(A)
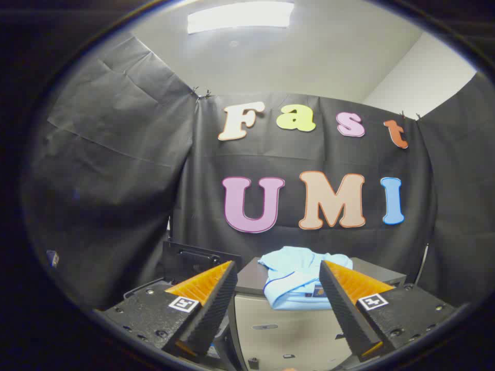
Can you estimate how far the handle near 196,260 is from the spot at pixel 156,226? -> 324 mm
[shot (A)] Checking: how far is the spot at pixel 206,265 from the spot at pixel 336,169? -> 747 mm
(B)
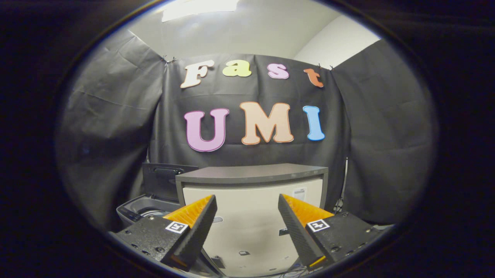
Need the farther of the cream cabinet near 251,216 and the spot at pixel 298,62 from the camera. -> The spot at pixel 298,62
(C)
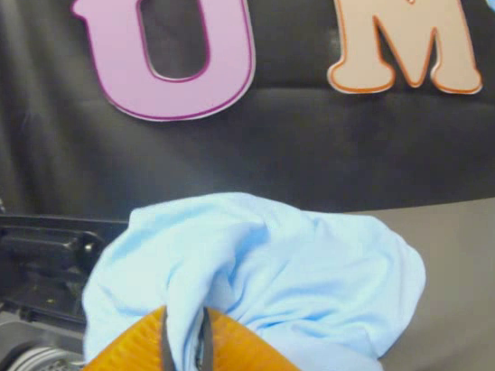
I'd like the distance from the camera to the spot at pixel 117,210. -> 537 mm
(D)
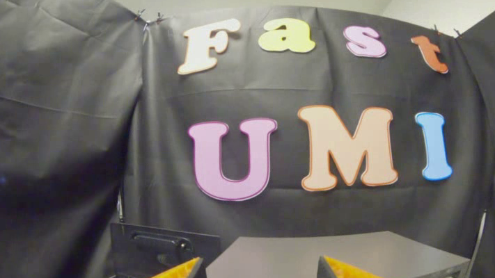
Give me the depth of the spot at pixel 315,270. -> 256 mm
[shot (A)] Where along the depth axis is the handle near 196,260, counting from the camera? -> 548 mm
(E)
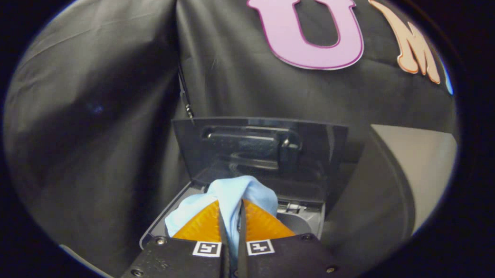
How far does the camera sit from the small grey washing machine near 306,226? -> 237 mm
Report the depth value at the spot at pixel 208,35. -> 353 mm
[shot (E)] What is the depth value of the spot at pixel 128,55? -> 254 mm
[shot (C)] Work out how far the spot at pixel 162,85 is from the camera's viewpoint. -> 429 mm
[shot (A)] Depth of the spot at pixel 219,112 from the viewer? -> 1038 mm
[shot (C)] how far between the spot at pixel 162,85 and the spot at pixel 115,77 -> 88 mm
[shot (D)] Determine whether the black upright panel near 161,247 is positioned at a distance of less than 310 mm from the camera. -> No
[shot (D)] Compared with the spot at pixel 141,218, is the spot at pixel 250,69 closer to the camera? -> No
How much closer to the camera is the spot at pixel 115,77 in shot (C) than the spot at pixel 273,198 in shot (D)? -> 254 mm
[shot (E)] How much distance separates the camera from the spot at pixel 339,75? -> 322 mm
